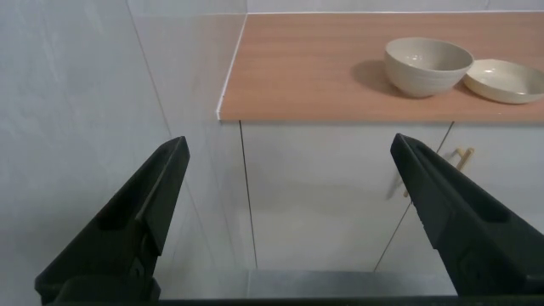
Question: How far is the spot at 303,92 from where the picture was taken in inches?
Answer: 19.5 inches.

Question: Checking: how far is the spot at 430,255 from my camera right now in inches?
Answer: 34.1 inches.

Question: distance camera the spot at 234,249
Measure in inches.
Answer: 25.5 inches.

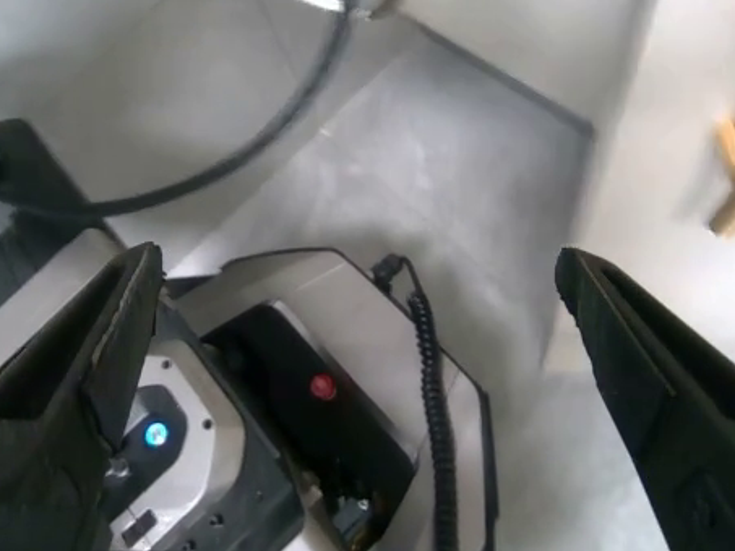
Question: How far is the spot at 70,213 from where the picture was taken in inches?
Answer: 21.1 inches.

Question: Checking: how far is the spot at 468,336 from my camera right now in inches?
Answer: 30.5 inches.

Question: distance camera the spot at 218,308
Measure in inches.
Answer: 28.2 inches.

